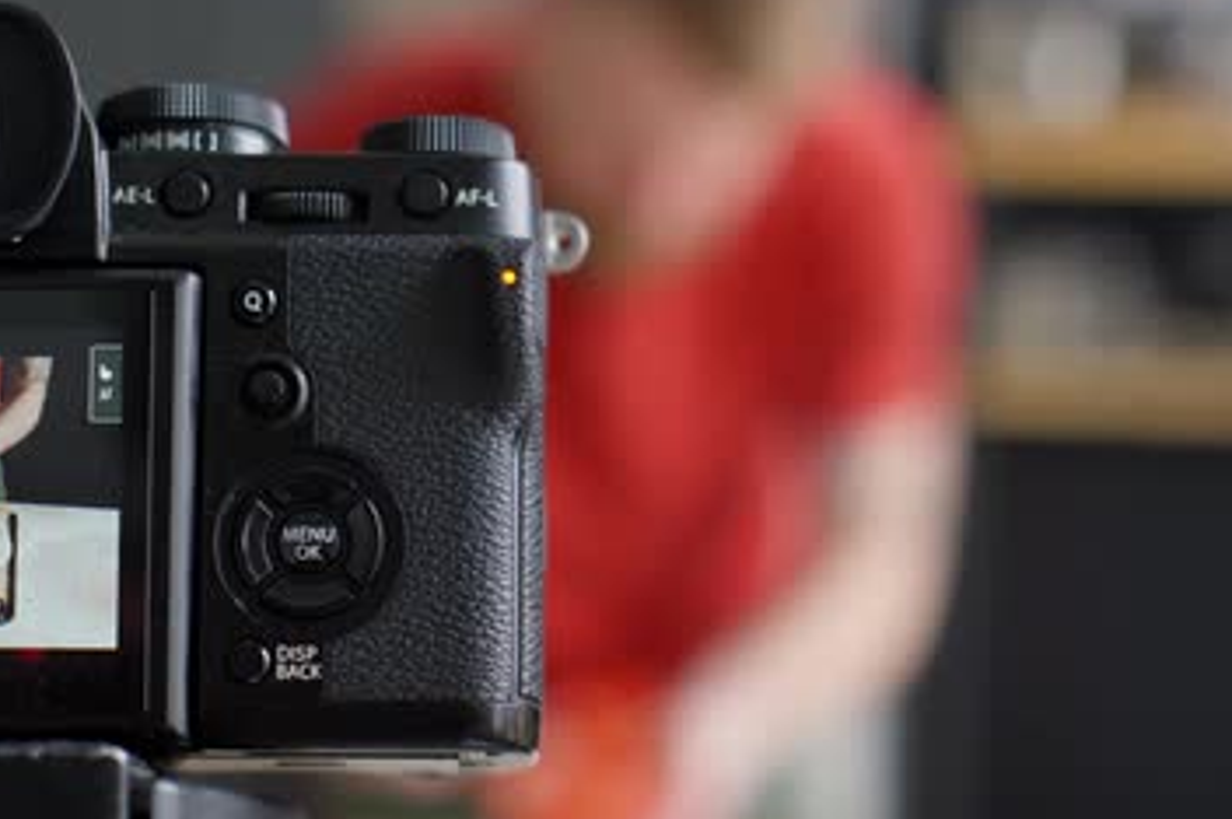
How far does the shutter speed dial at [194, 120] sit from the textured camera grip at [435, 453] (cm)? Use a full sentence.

The shutter speed dial at [194, 120] lies at a distance from the textured camera grip at [435, 453] of about 5.2 cm.

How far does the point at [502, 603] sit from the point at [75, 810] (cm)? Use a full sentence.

The point at [502, 603] lies at a distance from the point at [75, 810] of about 6.4 cm.

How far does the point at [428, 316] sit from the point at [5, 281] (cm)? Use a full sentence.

The point at [428, 316] lies at a distance from the point at [5, 281] of about 5.3 cm.

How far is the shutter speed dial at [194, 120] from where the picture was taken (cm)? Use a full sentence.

The estimated depth of the shutter speed dial at [194, 120] from the camera is 49.3 cm.

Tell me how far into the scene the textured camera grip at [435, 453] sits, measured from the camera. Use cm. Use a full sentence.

The distance from the camera to the textured camera grip at [435, 453] is 49.5 cm.

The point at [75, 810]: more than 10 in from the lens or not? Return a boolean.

True

